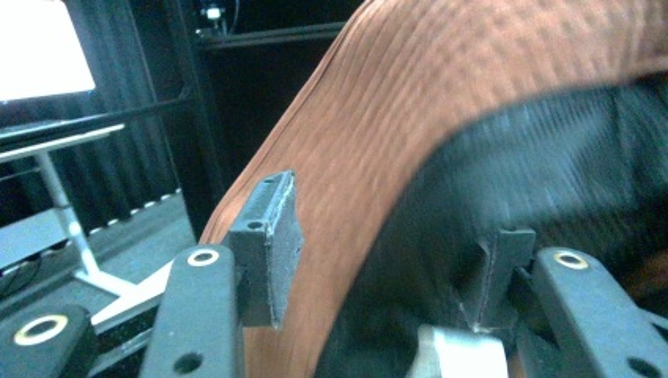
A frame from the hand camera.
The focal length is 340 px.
### the camera and the point at (x=158, y=129) less than 400 centimeters apart? Answer yes or no.
yes

### Please estimate how far the point at (x=25, y=183) lies from the point at (x=192, y=111). A rough figure will do.
Around 86 centimeters, point to point.

### From where this photo was taken, how far away is the point at (x=107, y=189)? A rough figure will do.
Looks like 208 centimeters.

### How far away from the viewer does the point at (x=509, y=191) sit? A rough figure will do.
Roughly 12 centimeters from the viewpoint.

### Let me know the depth of the point at (x=479, y=312). A rough figure will do.
The camera is 9 centimeters from the point at (x=479, y=312).

### Does the point at (x=192, y=111) lie beyond 62 centimeters of the camera? Answer yes or no.
yes

### How far do you reckon the point at (x=107, y=189) is from the point at (x=158, y=129)? A rough figure will do.
Straight line: 49 centimeters.

